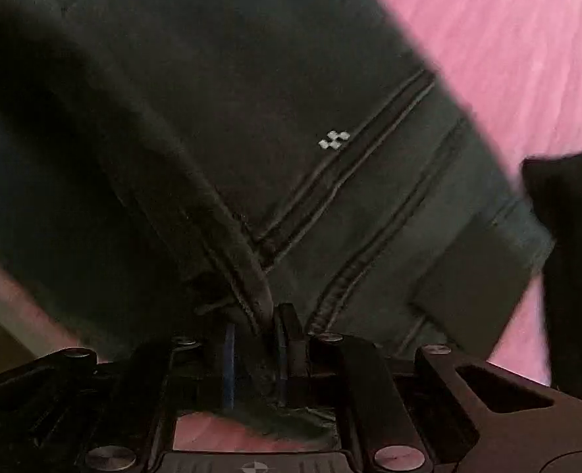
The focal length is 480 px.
Query: depth of the spot at pixel (309, 463)
Give it in cm. Roughly is fine. Number only.
Result: 6
Query: Camera distance of the spot at pixel (564, 201)? Give it in cm. Roughly is fine. Number only.
Result: 33
Query: How far do you reckon the spot at pixel (573, 288) is from the spot at pixel (550, 314)? Give it in cm. Roughly is fine. Number only.
Result: 3
